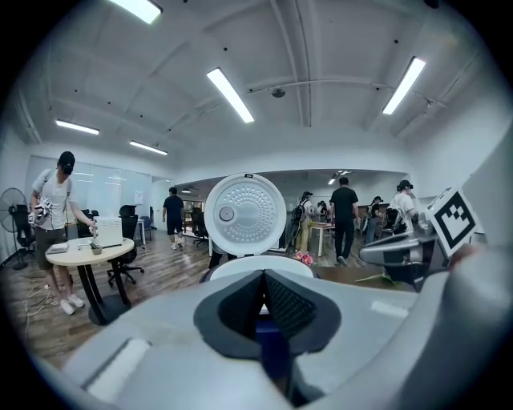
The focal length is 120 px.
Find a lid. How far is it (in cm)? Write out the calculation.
Pixel: (244, 214)
Opposite edges: (204, 218), (286, 210)
Size in the image = sqrt((286 - 204)^2 + (218 - 210)^2) = 82 px
True size ≈ 26.6 cm
Distance = focal length * true size / size in the image = 120 * 26.6 / 82 = 38.9 cm
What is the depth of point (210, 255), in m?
2.553
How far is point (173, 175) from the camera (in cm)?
448.1
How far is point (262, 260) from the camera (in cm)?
33.7
